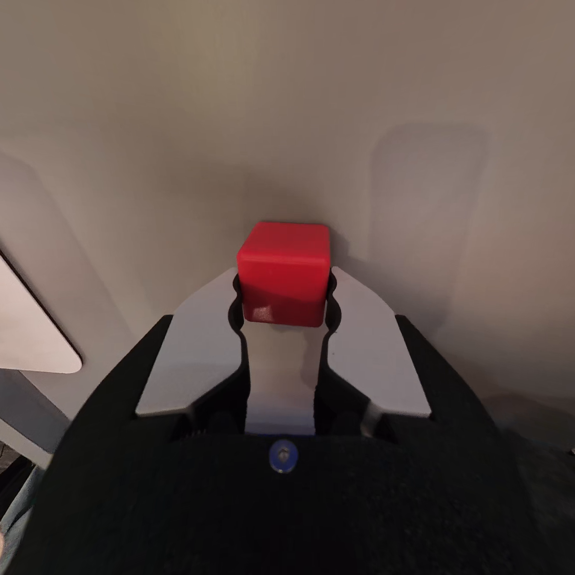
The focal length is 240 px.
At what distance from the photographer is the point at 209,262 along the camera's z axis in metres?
0.16

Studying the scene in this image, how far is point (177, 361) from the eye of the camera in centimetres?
7.4

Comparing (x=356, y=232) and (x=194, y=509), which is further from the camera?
(x=356, y=232)

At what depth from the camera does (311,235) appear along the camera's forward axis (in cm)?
12.0

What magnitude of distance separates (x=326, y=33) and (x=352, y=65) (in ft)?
0.05

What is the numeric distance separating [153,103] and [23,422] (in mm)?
478

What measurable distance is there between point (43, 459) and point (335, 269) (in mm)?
637

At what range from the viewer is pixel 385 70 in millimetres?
97

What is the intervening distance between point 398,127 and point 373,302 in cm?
7.9

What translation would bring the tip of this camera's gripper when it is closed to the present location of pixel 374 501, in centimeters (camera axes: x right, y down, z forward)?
(1.7, 4.8, -10.0)

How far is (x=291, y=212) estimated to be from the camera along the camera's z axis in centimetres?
13.4

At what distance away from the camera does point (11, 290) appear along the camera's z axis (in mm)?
186

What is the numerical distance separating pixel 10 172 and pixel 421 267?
24.4 cm

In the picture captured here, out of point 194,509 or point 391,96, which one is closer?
point 194,509

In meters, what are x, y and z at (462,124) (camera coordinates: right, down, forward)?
(0.075, -0.070, 0.104)

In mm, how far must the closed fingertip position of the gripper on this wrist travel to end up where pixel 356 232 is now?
46

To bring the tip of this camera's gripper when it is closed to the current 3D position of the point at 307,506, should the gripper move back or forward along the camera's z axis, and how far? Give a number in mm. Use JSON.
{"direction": "back", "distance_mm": 101}

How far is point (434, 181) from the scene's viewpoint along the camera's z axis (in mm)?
118

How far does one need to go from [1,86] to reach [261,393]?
0.855ft

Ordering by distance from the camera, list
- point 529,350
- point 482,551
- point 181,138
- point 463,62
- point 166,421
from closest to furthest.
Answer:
point 482,551 < point 166,421 < point 463,62 < point 181,138 < point 529,350

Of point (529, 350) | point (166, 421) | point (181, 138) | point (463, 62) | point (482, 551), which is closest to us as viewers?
point (482, 551)

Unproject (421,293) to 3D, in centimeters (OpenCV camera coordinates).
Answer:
(8.6, 0.4, 15.5)

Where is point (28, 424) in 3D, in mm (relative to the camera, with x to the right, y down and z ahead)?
(-371, 197, 346)

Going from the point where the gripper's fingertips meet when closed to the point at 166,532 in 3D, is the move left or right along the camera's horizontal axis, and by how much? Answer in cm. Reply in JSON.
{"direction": "left", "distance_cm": 1.9}

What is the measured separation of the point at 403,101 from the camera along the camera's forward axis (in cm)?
10.2

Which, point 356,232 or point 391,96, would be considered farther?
point 356,232

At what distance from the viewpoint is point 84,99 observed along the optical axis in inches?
4.45
